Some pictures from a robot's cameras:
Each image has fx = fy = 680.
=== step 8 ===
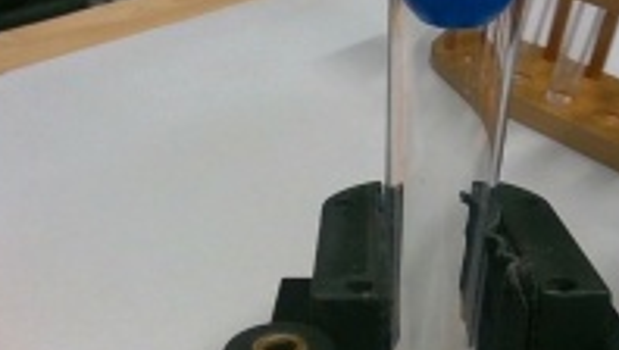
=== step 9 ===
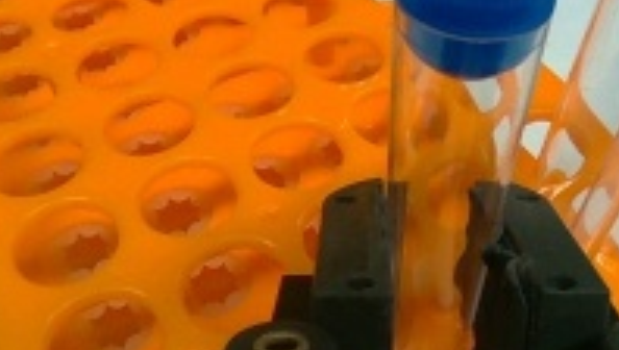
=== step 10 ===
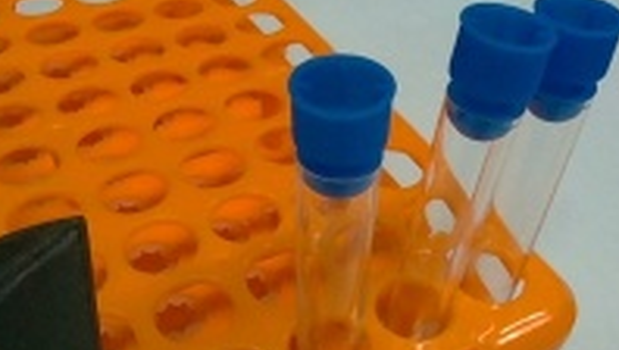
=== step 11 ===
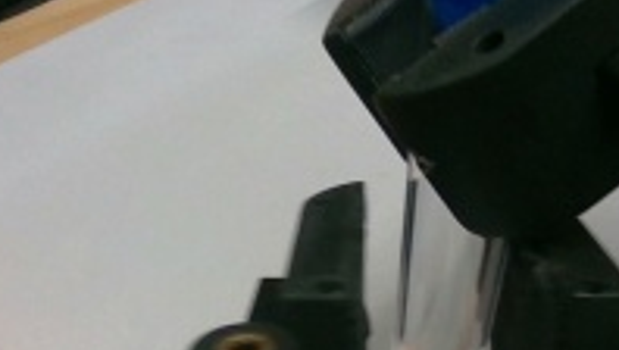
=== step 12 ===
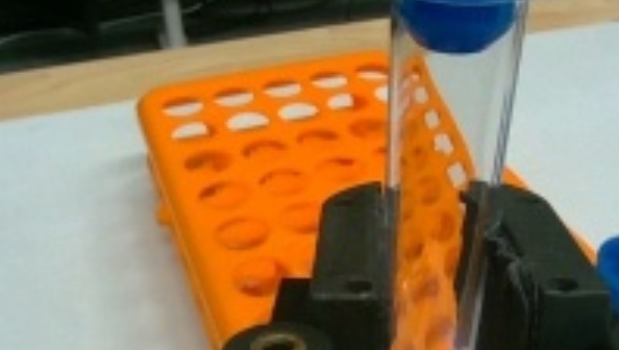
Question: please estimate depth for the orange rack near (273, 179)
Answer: Its depth is about 0.257 metres.

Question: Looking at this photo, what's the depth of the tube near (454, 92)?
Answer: It's 0.067 metres away.

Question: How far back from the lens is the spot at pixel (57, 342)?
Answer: The camera is 0.255 metres from the spot at pixel (57, 342).

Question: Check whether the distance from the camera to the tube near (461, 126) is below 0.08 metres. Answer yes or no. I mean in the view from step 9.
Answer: yes

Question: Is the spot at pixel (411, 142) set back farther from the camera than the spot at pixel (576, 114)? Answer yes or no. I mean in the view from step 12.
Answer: no

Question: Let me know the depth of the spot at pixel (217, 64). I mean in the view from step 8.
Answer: Close to 0.427 metres.

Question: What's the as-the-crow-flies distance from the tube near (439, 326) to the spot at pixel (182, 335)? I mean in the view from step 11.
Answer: The distance is about 0.178 metres.

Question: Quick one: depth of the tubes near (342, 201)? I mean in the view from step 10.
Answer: Close to 0.110 metres.

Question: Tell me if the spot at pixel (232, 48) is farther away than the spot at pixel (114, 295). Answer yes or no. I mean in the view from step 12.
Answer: yes

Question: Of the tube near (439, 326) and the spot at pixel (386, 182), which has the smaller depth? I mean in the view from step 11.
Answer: The tube near (439, 326) is nearer the lens.

